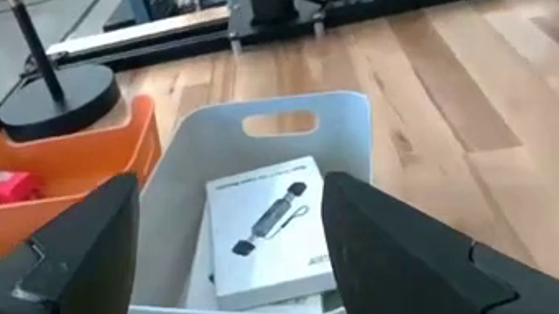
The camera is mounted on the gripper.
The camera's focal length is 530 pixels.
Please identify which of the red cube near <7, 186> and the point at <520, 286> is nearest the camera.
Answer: the point at <520, 286>
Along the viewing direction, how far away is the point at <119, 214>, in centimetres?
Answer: ~8.4cm
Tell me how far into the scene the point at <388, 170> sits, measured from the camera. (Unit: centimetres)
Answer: ~44.2cm
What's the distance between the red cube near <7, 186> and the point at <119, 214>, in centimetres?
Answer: ~43.0cm
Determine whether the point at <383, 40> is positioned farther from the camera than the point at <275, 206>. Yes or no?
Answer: yes
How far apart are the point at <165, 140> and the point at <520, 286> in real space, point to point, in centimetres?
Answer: ~50.5cm
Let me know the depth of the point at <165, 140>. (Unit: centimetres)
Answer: ~55.0cm
